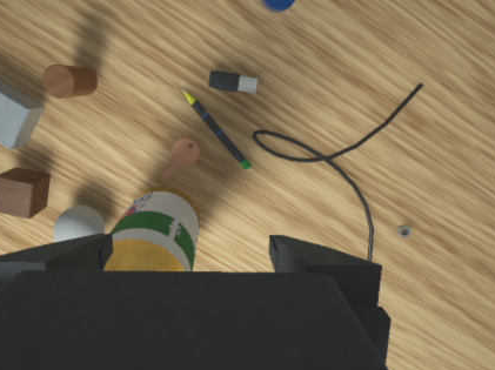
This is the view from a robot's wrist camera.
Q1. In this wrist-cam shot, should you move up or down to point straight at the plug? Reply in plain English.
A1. Camera frame says up.

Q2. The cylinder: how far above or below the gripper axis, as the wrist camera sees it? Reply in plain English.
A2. Move 6.9 cm up.

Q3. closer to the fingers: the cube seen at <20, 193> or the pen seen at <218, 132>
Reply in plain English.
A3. I'd say the pen.

